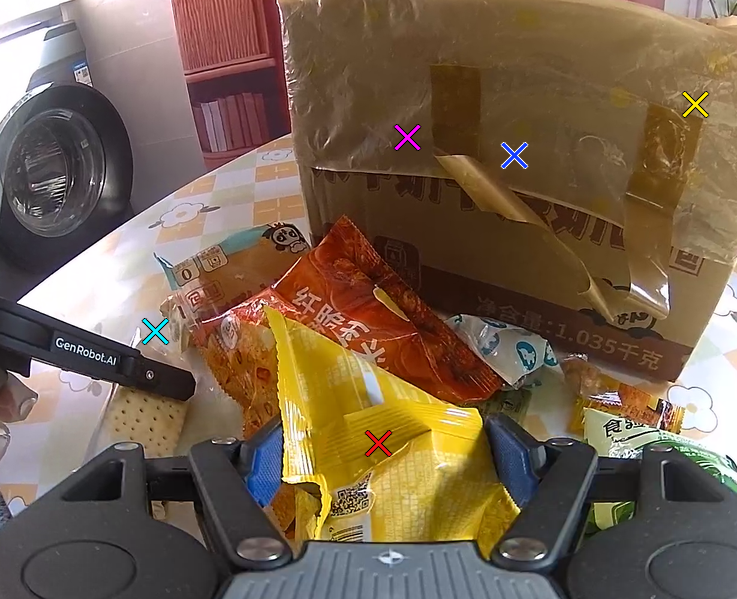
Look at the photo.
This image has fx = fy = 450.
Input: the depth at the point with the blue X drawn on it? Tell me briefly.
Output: Roughly 8.5 inches from the viewpoint.
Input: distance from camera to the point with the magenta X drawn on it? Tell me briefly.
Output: Estimated at 9.6 inches.
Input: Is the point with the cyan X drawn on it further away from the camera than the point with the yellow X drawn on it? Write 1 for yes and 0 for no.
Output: 1
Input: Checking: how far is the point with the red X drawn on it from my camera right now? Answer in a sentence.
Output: I'd say 4.6 inches.
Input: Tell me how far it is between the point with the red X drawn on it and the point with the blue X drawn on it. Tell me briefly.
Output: About 6.6 inches, straight-line.
